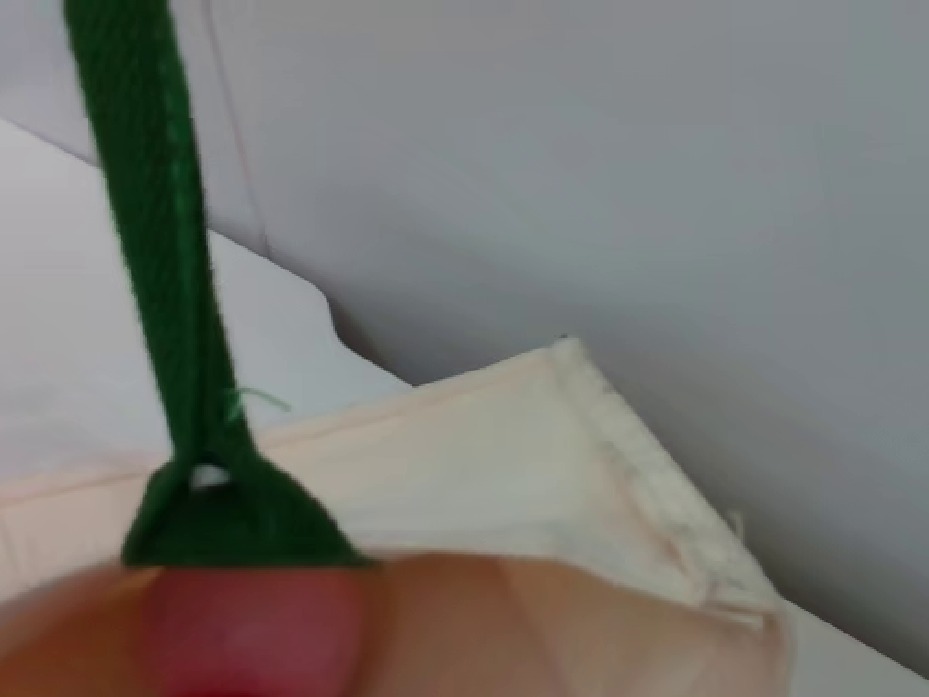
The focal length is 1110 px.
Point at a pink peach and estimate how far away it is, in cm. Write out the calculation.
Position in the image: (256, 637)
Edges: (144, 644), (361, 644)
Size in pixels = 361 − 144 = 217 px
True size ≈ 6.6 cm
Distance from the camera = focal length × true size / size in pixels = 1110 × 6.6 / 217 = 33.8 cm
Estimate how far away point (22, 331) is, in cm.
52.4
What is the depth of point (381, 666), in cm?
36.1
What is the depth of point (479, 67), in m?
0.386
